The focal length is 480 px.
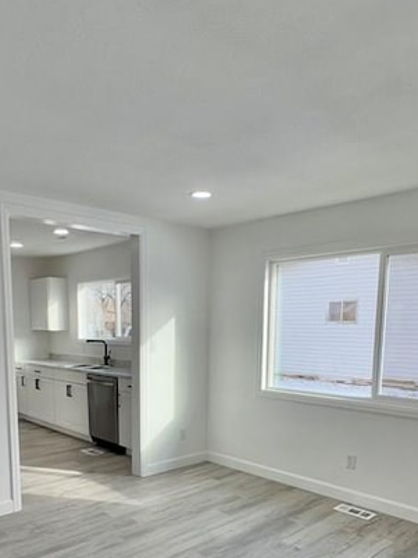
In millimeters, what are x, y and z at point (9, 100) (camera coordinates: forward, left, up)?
(2394, 898, 746)

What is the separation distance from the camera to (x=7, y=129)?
271 centimetres

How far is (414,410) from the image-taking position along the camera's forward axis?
3.59m

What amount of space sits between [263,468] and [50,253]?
451 cm

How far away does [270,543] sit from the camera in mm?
3002

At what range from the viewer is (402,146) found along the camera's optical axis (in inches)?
118

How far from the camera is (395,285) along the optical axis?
392cm

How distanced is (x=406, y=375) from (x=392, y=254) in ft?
3.08

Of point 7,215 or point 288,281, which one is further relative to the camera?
point 288,281

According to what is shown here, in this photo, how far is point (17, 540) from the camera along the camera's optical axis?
299 cm

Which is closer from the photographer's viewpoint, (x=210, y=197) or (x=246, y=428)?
(x=210, y=197)

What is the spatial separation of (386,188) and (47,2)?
8.99 ft

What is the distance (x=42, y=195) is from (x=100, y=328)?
3194mm

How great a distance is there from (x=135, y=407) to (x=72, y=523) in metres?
1.48

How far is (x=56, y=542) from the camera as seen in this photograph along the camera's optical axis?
9.75 feet

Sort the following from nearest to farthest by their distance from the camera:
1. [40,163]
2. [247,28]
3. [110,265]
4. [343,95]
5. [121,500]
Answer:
1. [247,28]
2. [343,95]
3. [40,163]
4. [121,500]
5. [110,265]

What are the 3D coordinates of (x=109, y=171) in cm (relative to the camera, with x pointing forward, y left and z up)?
(338, 65, 64)

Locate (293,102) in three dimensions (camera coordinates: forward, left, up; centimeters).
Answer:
(243, -37, 73)

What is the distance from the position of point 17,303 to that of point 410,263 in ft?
19.7

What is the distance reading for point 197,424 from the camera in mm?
5072

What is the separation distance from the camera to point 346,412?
4013 mm

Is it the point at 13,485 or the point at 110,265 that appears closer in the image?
the point at 13,485

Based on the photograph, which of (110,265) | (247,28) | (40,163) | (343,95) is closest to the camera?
(247,28)
